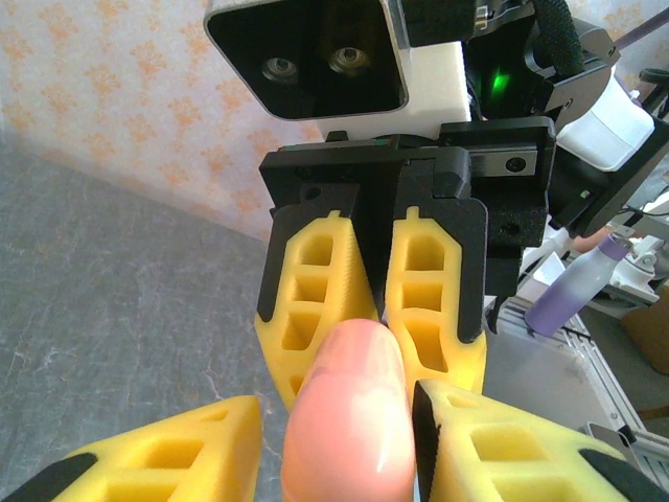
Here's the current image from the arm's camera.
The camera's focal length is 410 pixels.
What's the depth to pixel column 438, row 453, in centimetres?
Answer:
7.0 centimeters
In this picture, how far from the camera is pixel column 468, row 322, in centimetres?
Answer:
10.1 centimeters
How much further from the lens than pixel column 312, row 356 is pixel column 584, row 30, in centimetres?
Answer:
9.0 centimeters
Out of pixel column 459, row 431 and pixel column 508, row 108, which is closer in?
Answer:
Pixel column 459, row 431
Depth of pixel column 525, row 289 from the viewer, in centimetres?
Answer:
92.9 centimeters
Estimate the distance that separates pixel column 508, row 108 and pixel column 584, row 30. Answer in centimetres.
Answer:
4.8 centimeters
